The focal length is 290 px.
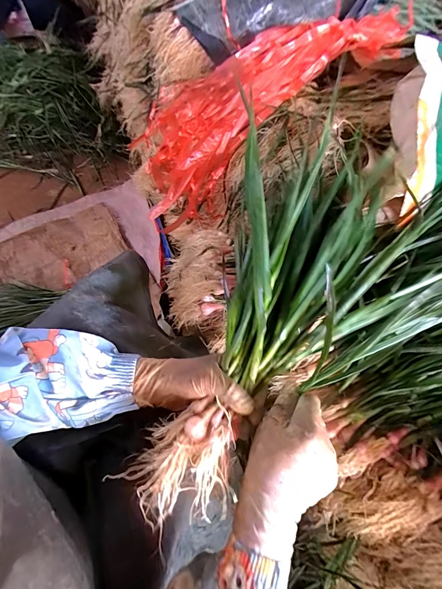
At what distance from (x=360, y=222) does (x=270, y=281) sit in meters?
0.148

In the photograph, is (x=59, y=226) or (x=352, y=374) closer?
(x=352, y=374)

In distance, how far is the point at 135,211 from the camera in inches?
42.52

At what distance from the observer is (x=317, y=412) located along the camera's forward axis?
0.889ft

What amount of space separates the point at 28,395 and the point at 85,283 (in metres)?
0.144

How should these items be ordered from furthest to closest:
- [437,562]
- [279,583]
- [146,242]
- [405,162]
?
[146,242], [405,162], [437,562], [279,583]

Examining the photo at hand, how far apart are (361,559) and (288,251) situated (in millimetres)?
438

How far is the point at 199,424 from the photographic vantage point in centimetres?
26.7

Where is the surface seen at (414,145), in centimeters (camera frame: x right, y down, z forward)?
(26.1, -20.0, 38.8)

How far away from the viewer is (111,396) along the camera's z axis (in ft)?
0.961

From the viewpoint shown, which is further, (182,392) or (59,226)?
(59,226)

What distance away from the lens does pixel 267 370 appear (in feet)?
1.029

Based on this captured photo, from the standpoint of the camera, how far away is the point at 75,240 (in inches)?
35.13

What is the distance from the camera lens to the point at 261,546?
0.749 feet

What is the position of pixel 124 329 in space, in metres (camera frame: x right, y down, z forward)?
(-0.121, 0.044, 0.360)

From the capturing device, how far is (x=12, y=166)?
1038 mm

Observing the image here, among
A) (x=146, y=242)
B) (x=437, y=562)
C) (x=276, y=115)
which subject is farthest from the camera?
(x=146, y=242)

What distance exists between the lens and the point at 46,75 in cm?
98.7

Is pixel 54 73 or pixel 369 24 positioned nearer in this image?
pixel 369 24

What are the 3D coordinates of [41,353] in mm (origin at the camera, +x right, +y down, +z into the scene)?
(-184, 60, 295)

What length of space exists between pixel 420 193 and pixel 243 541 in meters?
0.471

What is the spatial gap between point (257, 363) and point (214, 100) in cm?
51.1

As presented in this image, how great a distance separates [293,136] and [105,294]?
0.376m
